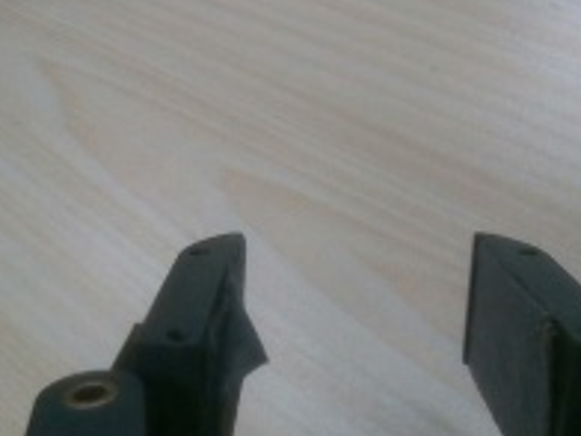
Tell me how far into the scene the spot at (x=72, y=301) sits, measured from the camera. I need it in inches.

6.4 in.

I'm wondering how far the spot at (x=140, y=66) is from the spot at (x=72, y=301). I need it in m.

0.086 m.

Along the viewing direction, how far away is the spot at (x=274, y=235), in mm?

167 mm.

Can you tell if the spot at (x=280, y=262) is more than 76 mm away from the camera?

Yes.

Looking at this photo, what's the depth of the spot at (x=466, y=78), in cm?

19.1 cm.

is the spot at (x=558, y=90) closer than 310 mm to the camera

Yes.

